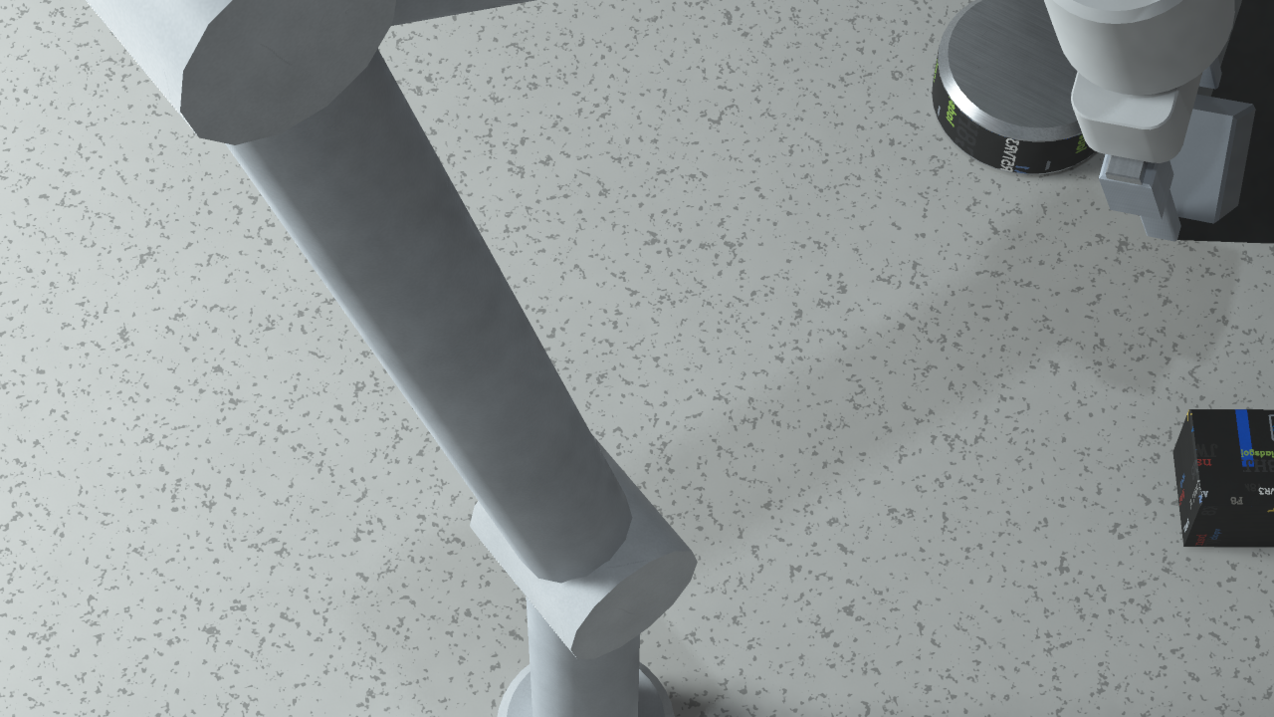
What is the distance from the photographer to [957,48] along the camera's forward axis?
123.9cm

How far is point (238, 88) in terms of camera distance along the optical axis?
562 mm

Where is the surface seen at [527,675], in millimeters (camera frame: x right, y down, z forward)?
(-43, 125, 1083)

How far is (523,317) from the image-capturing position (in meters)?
0.77

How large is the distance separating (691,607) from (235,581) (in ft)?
0.62

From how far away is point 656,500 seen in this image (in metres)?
1.16

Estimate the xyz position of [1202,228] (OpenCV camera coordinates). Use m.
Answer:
(0.251, -0.058, 1.222)

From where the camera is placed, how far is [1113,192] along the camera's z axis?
0.96m

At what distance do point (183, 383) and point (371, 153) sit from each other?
576 mm

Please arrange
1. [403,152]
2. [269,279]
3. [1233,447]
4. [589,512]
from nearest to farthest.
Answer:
1. [403,152]
2. [589,512]
3. [1233,447]
4. [269,279]

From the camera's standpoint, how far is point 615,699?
39.81 inches

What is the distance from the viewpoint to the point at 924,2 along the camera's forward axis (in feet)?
4.25

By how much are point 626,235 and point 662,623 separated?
19.0 cm

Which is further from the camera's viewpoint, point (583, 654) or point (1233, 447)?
point (1233, 447)

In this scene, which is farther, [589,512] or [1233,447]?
[1233,447]

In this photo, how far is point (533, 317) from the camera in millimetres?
1207

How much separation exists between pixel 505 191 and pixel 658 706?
0.28m
